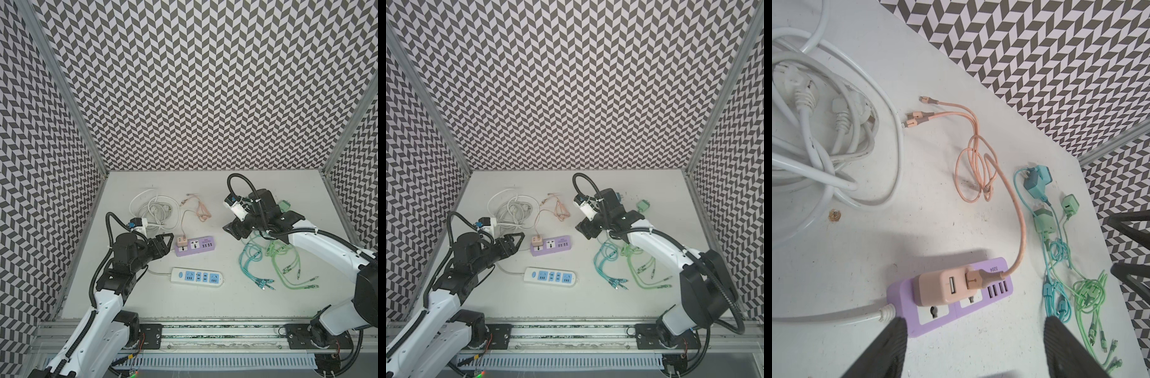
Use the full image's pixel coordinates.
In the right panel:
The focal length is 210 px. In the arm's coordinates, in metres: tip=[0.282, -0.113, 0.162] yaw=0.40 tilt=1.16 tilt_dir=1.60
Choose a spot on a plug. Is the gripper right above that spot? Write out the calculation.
Plug: pixel (940, 287)
Spot straight below the gripper: (865, 341)
Error right in the picture ≈ 0.027 m
Error up in the picture ≈ 0.034 m
Picture right, in the arm's axes = (cos(yaw), sin(yaw)) = (cos(0.40), sin(0.40)) = (0.921, 0.389)
Picture up, in the arm's axes = (-sin(yaw), cos(yaw)) = (-0.389, 0.921)
Move = error right * picture right + error up * picture up = 0.027 * (0.921, 0.389) + 0.034 * (-0.389, 0.921) = (0.012, 0.042) m
New position = tip + move = (0.282, -0.113) + (0.012, 0.042) = (0.294, -0.071) m
Distance to move = sqrt(0.012^2 + 0.042^2) = 0.044 m
Lined up (within 0.02 m)? 0.044 >= 0.02, so no
